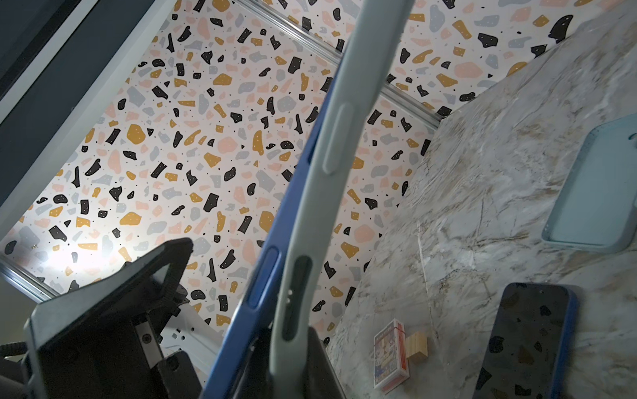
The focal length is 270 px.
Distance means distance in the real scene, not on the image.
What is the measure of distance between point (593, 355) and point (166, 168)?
0.904m

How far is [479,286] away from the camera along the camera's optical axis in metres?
0.391

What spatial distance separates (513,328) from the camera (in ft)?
1.018

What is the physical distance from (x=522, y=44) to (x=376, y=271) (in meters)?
0.551

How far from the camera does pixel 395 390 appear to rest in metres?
0.425

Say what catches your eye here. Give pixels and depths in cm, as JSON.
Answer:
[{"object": "phone case", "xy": [324, 197], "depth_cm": 6.4}]

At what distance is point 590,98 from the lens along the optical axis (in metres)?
0.396

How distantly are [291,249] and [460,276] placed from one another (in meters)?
0.435

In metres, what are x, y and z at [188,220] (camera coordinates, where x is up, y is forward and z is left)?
(-0.060, 0.785, 0.398)

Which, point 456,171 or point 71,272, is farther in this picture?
point 71,272

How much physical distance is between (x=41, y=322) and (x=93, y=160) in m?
0.889

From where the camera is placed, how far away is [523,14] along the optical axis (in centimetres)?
55.0

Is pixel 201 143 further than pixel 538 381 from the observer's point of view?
Yes

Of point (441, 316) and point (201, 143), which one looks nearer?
point (441, 316)

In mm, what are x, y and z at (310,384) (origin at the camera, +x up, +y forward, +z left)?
(-43, 70, 3)

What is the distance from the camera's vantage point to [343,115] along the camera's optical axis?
0.207 ft

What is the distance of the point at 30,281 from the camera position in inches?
26.12

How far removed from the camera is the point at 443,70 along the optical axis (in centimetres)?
74.7
